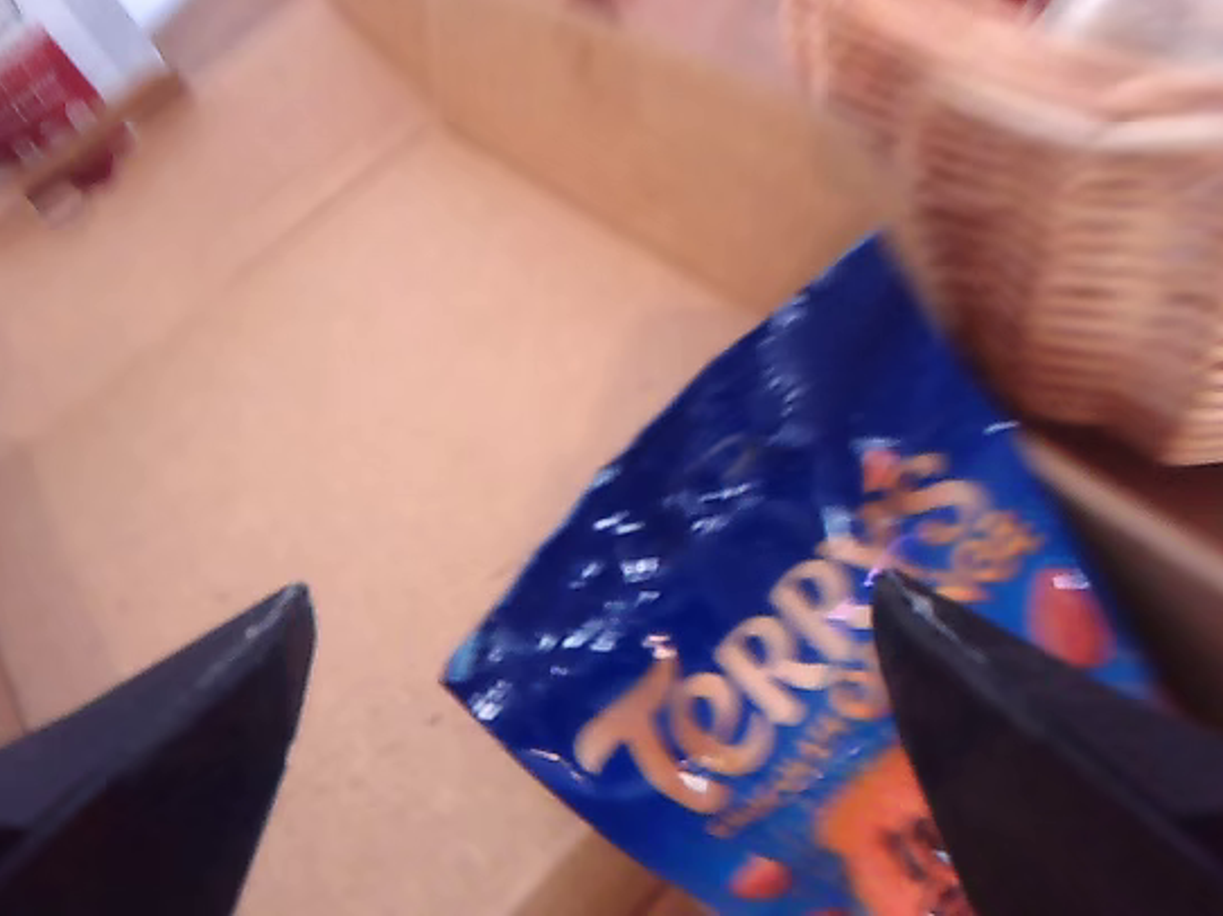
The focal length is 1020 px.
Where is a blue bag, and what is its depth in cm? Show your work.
Pixel: (790, 576)
Endpoints: (627, 851), (1022, 456)
Apparent size = sqrt((1022 - 627)**2 + (851 - 456)**2) = 559 px
True size ~ 10.2 cm
Depth = focal length * true size / apparent size = 1020 * 10.2 / 559 = 18.6 cm
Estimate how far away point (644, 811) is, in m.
0.18
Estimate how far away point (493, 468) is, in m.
0.25
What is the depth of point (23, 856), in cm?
7.6
